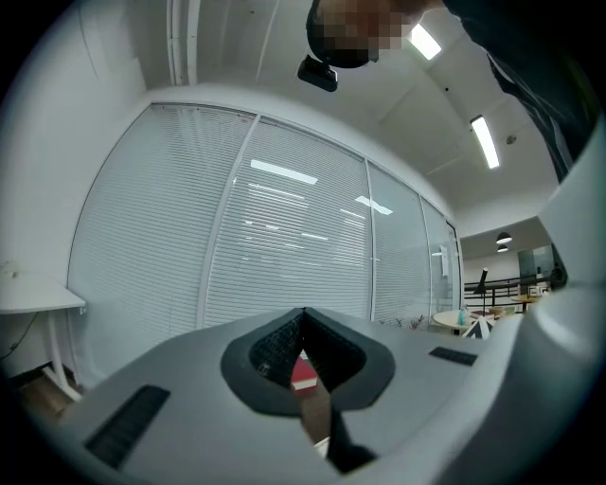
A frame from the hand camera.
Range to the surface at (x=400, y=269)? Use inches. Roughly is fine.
~45 inches
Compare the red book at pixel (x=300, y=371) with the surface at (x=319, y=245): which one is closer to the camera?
The red book at pixel (x=300, y=371)
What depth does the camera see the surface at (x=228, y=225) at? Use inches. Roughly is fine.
~28 inches
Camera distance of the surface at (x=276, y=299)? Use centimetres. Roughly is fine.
~74 centimetres
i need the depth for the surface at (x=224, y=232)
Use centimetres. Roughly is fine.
~71 centimetres
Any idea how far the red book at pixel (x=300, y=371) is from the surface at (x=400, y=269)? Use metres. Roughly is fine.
~1.16 metres
